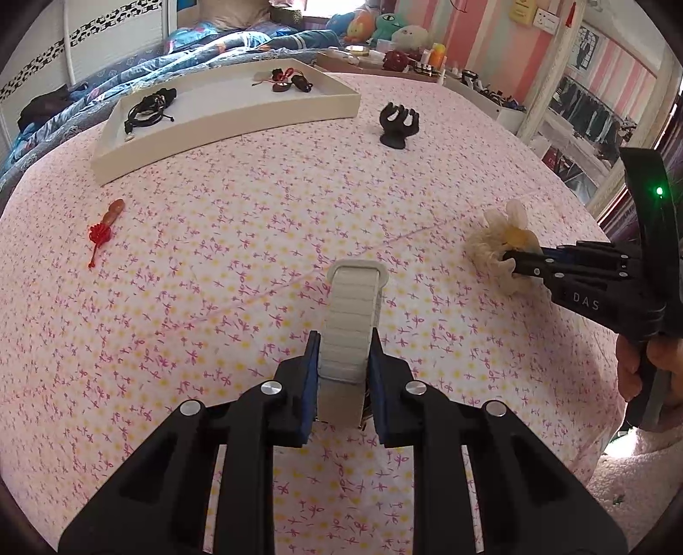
the point at (x=166, y=317) distance from viewpoint:
14 centimetres
the point at (x=392, y=178) to the point at (x=166, y=317) straight line:
22 centimetres
nearer the camera, the point at (x=239, y=202) or the point at (x=267, y=271):
The point at (x=267, y=271)
closer to camera (the point at (x=392, y=178) vs the point at (x=534, y=280)):
The point at (x=534, y=280)
deeper of the point at (x=412, y=459) and the point at (x=548, y=275):
The point at (x=548, y=275)
measured distance the point at (x=239, y=202) to the point at (x=534, y=280):
25 centimetres
